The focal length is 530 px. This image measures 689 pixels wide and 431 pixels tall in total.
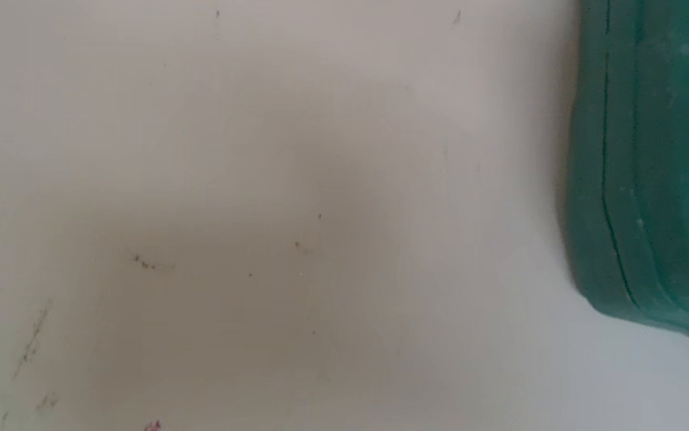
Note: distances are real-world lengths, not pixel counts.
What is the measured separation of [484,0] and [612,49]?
0.049 m

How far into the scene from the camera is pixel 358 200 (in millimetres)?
168

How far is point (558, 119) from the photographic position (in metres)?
0.191

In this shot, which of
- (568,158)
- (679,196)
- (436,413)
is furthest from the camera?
(568,158)

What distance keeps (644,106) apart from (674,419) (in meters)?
0.096

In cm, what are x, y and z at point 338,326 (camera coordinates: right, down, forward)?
(-0.2, 3.0, 15.9)

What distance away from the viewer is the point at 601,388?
6.87 inches

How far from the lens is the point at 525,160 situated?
0.607 feet

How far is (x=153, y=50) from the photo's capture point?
0.534ft

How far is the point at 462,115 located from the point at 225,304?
9.8 centimetres

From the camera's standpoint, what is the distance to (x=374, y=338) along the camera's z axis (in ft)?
0.528

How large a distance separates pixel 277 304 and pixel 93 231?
56mm

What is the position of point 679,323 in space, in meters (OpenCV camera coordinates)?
(0.091, 0.027, 0.152)

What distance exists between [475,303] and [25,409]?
13.0cm

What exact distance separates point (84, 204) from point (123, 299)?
28mm

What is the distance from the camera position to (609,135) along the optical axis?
16.0 cm

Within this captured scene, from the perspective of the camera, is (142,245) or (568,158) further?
(568,158)

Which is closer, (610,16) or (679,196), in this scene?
(679,196)

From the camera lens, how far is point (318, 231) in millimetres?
163

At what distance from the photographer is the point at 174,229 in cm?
15.4

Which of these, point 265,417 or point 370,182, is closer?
point 265,417

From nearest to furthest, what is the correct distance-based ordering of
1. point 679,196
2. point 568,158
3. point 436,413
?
point 679,196, point 436,413, point 568,158

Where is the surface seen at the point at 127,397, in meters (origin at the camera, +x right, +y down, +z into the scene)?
(-0.058, 0.045, 0.142)
